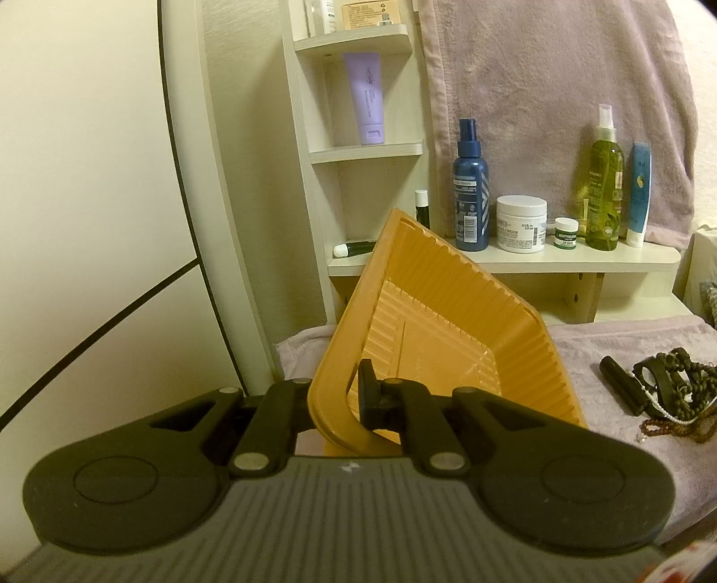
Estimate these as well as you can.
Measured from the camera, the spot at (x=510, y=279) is 0.430 metres away.
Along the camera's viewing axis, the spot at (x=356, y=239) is 0.463 metres out.
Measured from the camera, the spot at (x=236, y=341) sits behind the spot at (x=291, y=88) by 0.251 metres.
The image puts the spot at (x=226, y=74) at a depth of 0.386 metres.
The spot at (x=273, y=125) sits 0.415 metres from the camera.
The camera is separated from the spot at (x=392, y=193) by 0.426 metres.
